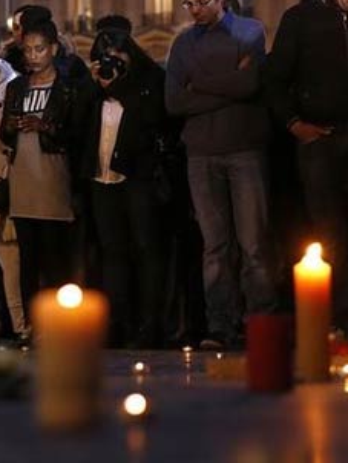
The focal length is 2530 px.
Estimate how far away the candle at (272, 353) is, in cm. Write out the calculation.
Edge pixels: (269, 313), (269, 392)
Real size ~ 26.4 cm
Size in pixels = 392 - 313 = 79 px
Depth = focal length * real size / size in pixels = 2530 * 26.4 / 79 = 845.5 cm
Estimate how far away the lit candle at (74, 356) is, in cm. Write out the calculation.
Edge pixels: (67, 284), (67, 430)
Real size ~ 37.2 cm
Size in pixels = 430 - 284 = 146 px
Depth = focal length * real size / size in pixels = 2530 * 37.2 / 146 = 644.6 cm
